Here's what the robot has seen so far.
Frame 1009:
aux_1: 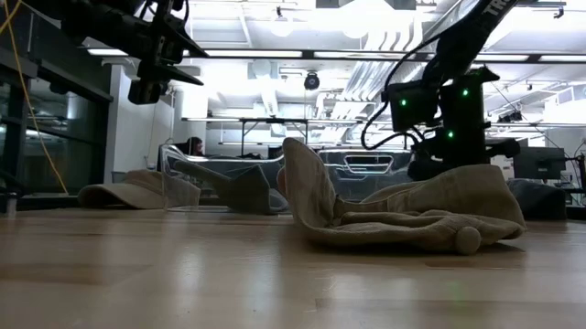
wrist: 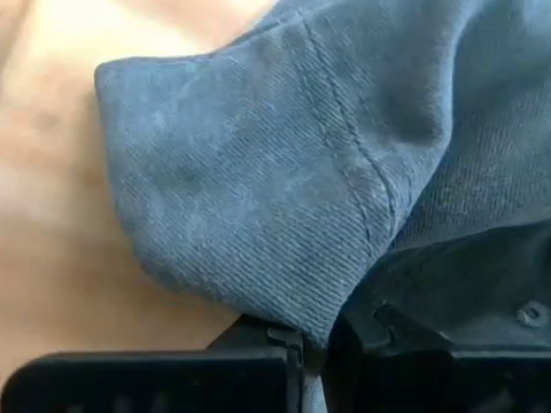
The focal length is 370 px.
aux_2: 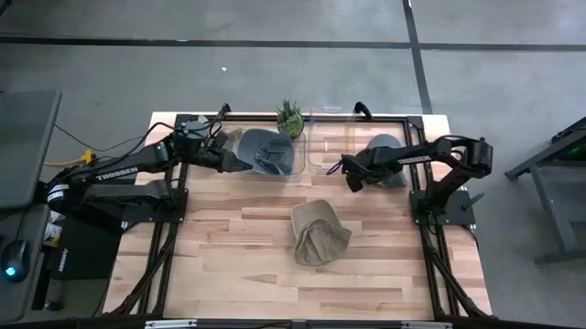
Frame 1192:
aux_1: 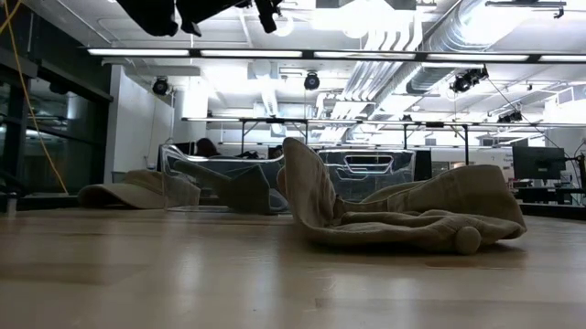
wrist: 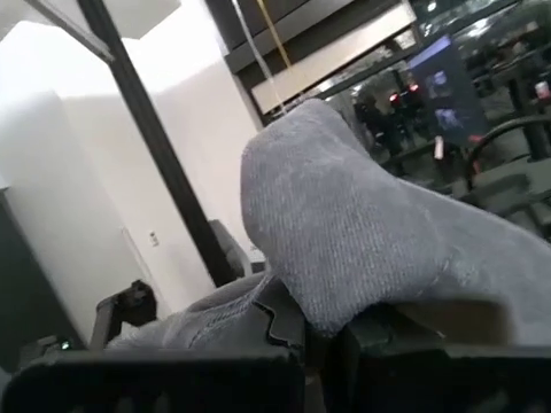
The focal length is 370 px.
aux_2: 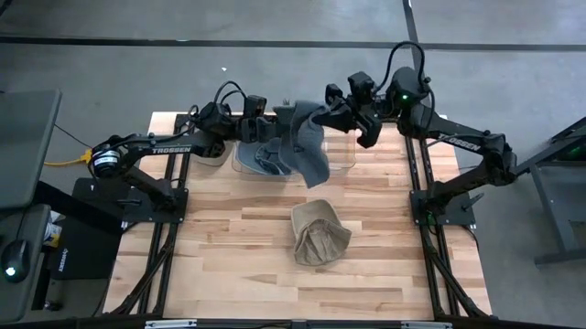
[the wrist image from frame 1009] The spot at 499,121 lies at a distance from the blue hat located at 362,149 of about four centimetres.
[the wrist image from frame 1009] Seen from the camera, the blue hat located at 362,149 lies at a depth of eight centimetres.
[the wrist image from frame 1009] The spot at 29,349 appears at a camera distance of ten centimetres.
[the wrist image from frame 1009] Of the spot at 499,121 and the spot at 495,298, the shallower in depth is the spot at 499,121.
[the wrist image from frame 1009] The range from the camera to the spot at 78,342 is ten centimetres.
